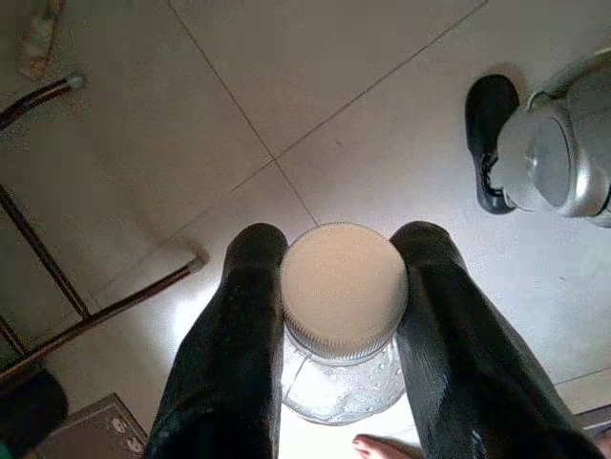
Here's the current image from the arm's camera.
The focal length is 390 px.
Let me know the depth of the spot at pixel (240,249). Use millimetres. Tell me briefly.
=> 84 mm, roughly.
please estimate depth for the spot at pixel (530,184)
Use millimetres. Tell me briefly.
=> 285 mm, roughly.
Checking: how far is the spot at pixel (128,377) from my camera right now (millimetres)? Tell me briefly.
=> I'd say 941 mm.
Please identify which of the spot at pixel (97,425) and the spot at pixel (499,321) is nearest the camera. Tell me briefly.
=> That's the spot at pixel (499,321).
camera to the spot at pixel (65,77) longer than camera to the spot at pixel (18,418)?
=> no
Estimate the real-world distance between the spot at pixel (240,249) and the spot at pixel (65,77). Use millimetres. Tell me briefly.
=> 851 mm
